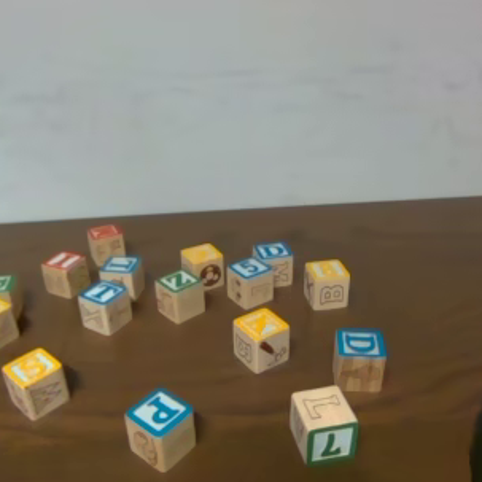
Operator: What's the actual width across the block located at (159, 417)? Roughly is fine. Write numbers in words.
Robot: Four centimetres
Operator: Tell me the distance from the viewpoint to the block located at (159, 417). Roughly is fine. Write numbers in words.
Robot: Thirty centimetres
